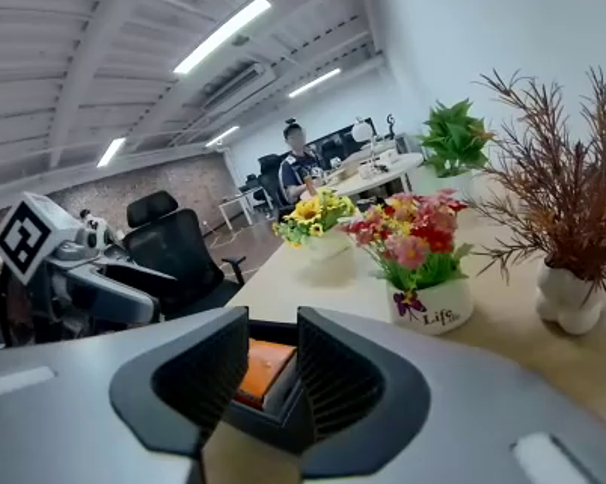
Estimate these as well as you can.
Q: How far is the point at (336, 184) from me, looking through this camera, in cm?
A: I'd estimate 163 cm.
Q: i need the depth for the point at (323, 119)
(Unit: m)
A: About 4.17 m from the camera.
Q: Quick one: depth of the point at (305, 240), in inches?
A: About 25 in from the camera.
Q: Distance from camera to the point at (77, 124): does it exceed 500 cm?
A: No.
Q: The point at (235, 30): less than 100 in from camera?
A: Yes.
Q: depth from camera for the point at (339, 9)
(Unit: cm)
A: It's 239 cm away.
